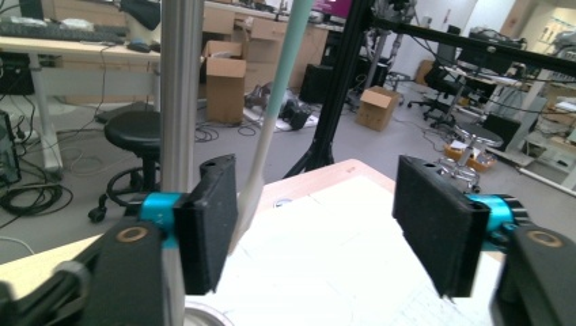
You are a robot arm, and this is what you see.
point (247, 310) camera range:
0.4 metres
depth to point (80, 93):
1.6 metres
point (302, 84)–point (80, 93) distance:
2.1 metres
camera depth of point (285, 309):
0.4 metres
